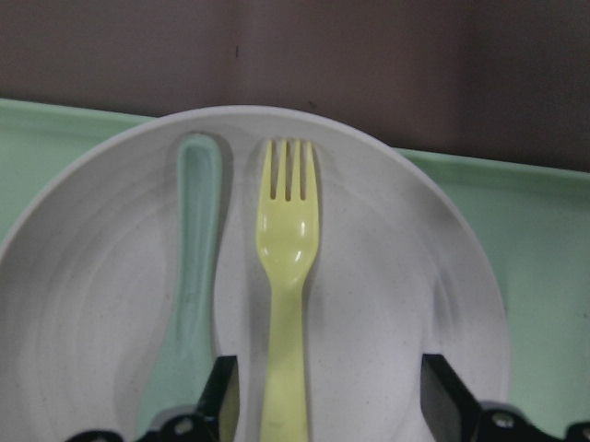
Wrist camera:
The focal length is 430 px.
How far does the surface at (421, 100) sit from the surface at (311, 335)? Measure in cm. Number only.
11.2
What depth does the camera see the surface at (337, 258) at? Measure in cm. Number only.
18.1
Please give distance of the surface at (573, 220) from the surface at (337, 258). Measure in cm. Number only.
10.8
depth from camera for the surface at (311, 335)
Measure in cm. Number only.
18.2
Kindly provide the distance between the surface at (489, 297) and the surface at (13, 129). Measure in cm. Number only.
19.9
What's the z-distance of the surface at (421, 100) from the camera? Measure in cm. Number only.
18.6
